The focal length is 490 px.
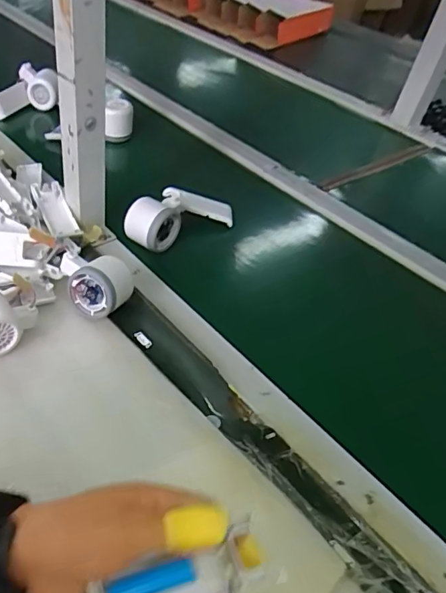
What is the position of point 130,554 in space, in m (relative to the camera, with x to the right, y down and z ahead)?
(-0.050, 0.138, 0.238)

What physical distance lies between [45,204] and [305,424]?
43.6 cm

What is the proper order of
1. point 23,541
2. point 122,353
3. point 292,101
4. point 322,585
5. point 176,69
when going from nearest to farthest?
point 23,541 → point 322,585 → point 122,353 → point 292,101 → point 176,69

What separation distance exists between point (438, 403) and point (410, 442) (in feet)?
0.255

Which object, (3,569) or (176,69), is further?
(176,69)

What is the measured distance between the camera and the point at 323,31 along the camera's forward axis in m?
1.498

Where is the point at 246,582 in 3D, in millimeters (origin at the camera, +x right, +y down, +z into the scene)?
(10, 153, 251)

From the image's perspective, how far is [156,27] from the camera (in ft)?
4.606

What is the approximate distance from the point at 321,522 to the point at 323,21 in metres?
1.432

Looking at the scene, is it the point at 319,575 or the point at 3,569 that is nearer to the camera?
the point at 3,569

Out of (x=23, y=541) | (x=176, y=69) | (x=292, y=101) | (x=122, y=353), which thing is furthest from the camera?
(x=176, y=69)

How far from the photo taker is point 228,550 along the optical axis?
0.836 feet

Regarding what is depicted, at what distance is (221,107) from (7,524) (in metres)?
1.344

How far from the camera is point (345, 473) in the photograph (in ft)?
1.501

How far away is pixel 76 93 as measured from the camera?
551mm

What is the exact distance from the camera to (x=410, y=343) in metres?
0.866

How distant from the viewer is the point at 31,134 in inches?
38.04

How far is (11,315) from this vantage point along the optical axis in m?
0.461

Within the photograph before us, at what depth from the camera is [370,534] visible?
16.33 inches

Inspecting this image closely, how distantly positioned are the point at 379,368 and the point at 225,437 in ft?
1.624

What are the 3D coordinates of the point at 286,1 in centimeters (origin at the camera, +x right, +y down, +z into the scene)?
(13.1, -77.1, 151.3)

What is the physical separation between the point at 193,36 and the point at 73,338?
1106mm
